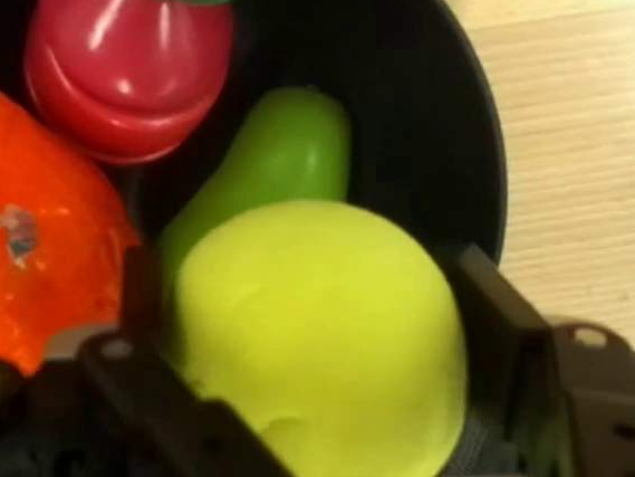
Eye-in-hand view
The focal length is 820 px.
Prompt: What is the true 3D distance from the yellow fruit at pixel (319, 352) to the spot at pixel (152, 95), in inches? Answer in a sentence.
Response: The straight-line distance between the yellow fruit at pixel (319, 352) and the spot at pixel (152, 95) is 3.7 inches.

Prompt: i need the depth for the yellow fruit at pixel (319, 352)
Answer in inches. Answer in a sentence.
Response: The distance between the camera and the yellow fruit at pixel (319, 352) comes out to 5.4 inches.

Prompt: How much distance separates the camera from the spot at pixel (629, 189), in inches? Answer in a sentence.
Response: The range from the camera to the spot at pixel (629, 189) is 11.1 inches.

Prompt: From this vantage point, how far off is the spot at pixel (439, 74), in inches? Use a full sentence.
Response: The distance between the camera and the spot at pixel (439, 74) comes out to 8.6 inches.

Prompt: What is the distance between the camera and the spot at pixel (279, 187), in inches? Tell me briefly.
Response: The spot at pixel (279, 187) sits 9.2 inches from the camera.

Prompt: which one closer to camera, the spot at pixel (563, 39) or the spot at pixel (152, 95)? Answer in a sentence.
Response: Measured from the camera, the closer of the spot at pixel (563, 39) and the spot at pixel (152, 95) is the spot at pixel (152, 95).

